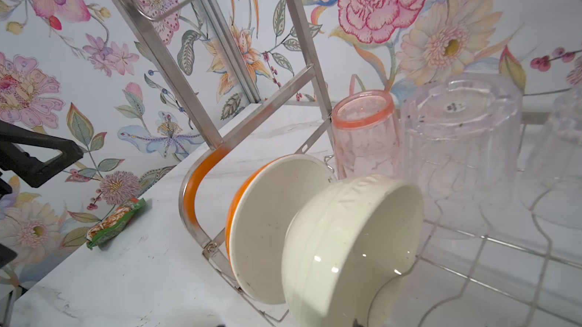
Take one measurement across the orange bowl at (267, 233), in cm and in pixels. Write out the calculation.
Physical span ≈ 10.2 cm
Opposite edges: (243, 289), (298, 154)
Apparent span = √((298 − 243)² + (289 − 154)²) = 146 px
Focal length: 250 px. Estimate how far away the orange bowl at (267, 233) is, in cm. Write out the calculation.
Depth = focal length × physical span / apparent span = 250 × 10.2 / 146 = 17.5 cm
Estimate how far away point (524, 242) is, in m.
0.221
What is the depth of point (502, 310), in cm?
19.6
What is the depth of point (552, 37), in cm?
29.8
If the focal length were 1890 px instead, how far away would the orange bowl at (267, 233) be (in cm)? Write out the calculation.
Depth = focal length × physical span / apparent span = 1890 × 10.2 / 146 = 132.0 cm
